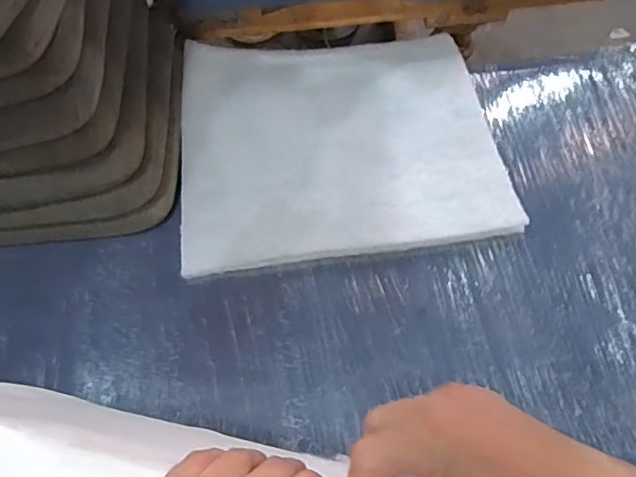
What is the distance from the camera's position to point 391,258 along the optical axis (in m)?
0.86

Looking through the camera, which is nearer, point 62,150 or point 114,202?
point 62,150

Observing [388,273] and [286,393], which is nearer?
[286,393]

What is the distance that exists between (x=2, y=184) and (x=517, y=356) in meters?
0.79

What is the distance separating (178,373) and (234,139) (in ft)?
1.38

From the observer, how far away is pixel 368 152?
0.94 metres

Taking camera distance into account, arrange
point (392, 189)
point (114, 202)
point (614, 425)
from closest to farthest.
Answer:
point (614, 425) < point (114, 202) < point (392, 189)

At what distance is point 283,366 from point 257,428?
9.4 centimetres

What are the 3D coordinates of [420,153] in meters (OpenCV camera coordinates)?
(0.181, -0.149, 0.923)

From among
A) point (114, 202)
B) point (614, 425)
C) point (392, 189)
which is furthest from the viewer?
point (392, 189)

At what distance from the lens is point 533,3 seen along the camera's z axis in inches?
42.19

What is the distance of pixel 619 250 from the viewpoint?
2.729ft

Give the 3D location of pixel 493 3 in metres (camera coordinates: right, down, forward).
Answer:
(0.355, -0.476, 1.054)

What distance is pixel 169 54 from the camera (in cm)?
98.4

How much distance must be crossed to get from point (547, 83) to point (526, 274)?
0.42 m

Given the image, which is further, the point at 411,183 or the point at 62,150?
the point at 411,183

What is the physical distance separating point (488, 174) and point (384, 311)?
0.969ft

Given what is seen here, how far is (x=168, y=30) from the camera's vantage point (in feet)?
3.27

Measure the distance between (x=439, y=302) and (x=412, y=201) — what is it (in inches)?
7.04

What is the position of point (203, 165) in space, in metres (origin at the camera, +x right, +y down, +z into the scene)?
(-0.200, -0.129, 0.929)

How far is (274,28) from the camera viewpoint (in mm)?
1083

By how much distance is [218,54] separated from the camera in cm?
104.7

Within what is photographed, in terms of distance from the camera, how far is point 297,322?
81.6 centimetres
